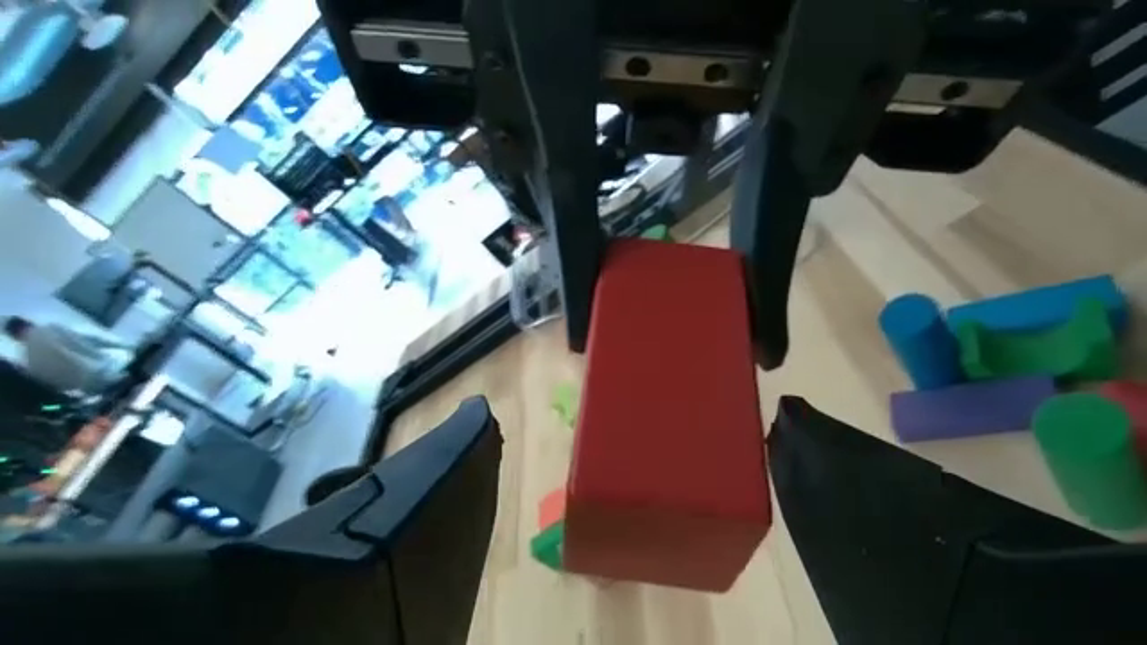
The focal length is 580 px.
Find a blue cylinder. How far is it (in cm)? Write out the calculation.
Location: (922, 339)
Edges: (899, 298), (946, 385)
Size in pixels = sqrt((946 - 899)^2 + (385 - 298)^2) = 99 px
Actual size: about 5.3 cm
Depth = focal length * actual size / size in pixels = 580 * 5.3 / 99 = 31.1 cm
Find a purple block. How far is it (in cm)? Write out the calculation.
Location: (977, 409)
Edges: (970, 383), (976, 434)
Size in pixels = sqrt((976 - 970)^2 + (434 - 383)^2) = 51 px
Actual size: about 2.6 cm
Depth = focal length * actual size / size in pixels = 580 * 2.6 / 51 = 29.6 cm
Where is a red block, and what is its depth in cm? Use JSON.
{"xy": [667, 486], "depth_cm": 8.4}
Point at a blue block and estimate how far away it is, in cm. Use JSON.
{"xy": [1033, 310], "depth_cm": 30.0}
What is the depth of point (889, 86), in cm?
13.2
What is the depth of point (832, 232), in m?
0.47
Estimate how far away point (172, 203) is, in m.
3.68
